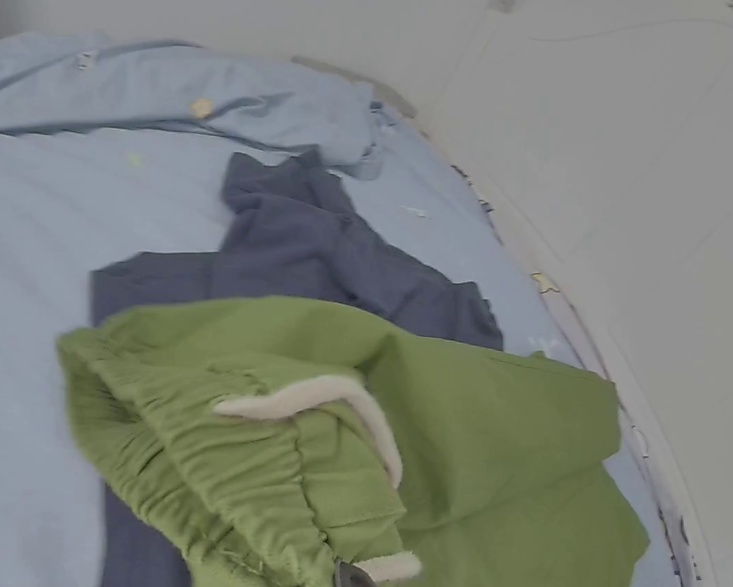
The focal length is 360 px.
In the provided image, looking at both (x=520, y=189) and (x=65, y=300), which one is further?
(x=520, y=189)

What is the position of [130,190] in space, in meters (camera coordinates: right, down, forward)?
(-0.224, -0.113, 0.308)

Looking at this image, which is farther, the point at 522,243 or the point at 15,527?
the point at 522,243

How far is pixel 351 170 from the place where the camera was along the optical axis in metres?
0.53

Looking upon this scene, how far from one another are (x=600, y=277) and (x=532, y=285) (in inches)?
4.01

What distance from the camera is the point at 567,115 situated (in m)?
0.59

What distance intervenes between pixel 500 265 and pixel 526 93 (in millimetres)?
409

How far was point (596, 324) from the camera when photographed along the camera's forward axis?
0.49m

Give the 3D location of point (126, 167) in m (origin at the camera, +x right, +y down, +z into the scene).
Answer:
(-0.249, -0.149, 0.334)

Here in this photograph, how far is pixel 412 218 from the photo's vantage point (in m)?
0.51

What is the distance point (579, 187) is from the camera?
554 millimetres

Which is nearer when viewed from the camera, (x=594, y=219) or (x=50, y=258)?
(x=50, y=258)

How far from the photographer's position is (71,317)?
0.620ft

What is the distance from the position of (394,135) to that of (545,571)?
796 mm

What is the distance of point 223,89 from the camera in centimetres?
46.3

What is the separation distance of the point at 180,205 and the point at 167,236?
5.4cm

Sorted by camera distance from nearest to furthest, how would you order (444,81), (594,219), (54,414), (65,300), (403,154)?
1. (54,414)
2. (65,300)
3. (594,219)
4. (403,154)
5. (444,81)

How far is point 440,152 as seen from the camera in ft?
2.70

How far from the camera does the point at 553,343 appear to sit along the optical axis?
0.44 m

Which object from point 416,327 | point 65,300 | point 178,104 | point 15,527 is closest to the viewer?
point 15,527

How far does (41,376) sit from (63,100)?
403mm

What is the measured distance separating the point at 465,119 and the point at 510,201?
0.923 feet

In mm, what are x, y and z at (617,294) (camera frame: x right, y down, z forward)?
(357, -15, 470)
